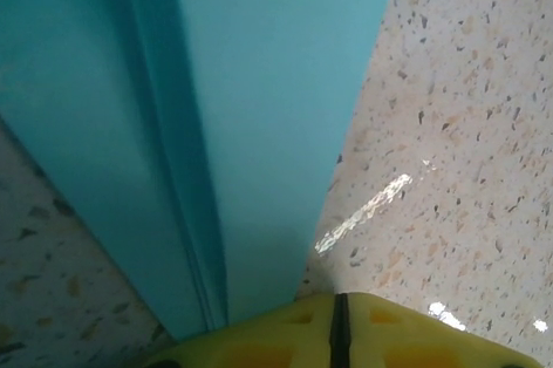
Input: To get my fingers lined up with the paper at (275, 41), which way and how far do I move sideways?
Output: left by 1.0 centimetres
Input: In the wrist cam, what up/down offset separates the end effector's pointing axis from the paper at (275, 41)?
A: up by 5.5 centimetres
B: down by 5.5 centimetres
Output: A
